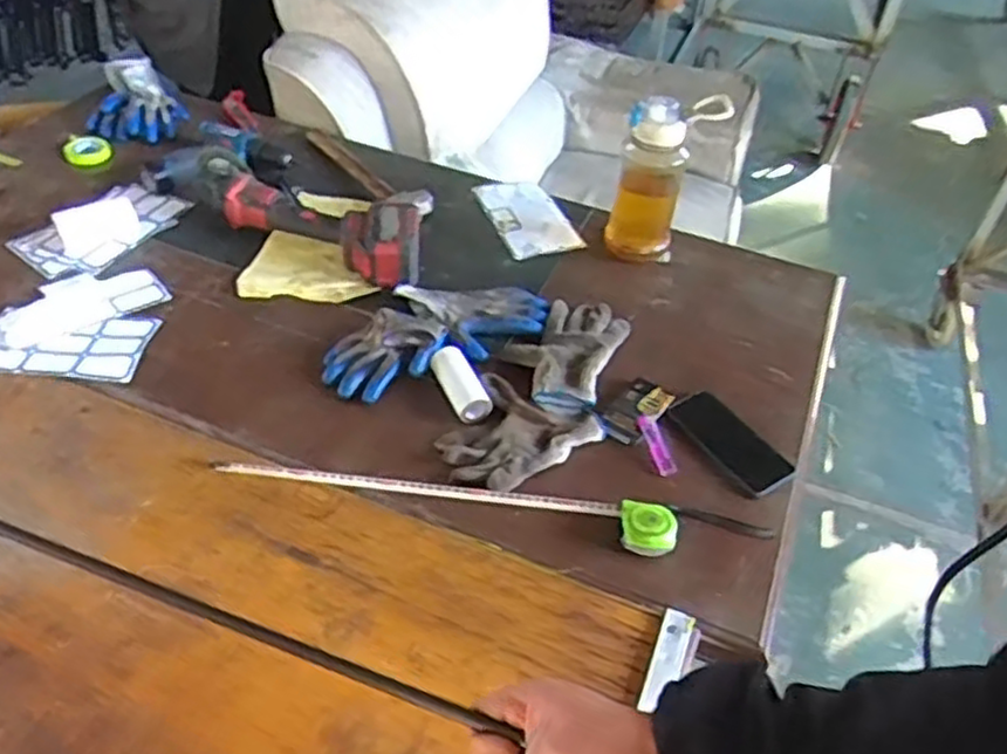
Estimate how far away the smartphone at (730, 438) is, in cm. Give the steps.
Edges: (676, 400), (776, 488)
Real span parallel to the image plane ≈ 16.1 cm
Span in pixels = √((776 - 676)² + (488 - 400)²) = 133 px
Focal length ≈ 830 px
Distance from the camera = focal length × real span / span in pixels = 830 × 16.1 / 133 = 100.5 cm
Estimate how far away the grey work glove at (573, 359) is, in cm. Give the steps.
Edges: (504, 346), (621, 346)
Real span parallel to the image plane ≈ 15.1 cm
Span in pixels = 621 - 504 = 117 px
Distance from the camera = focal length × real span / span in pixels = 830 × 15.1 / 117 = 107.1 cm
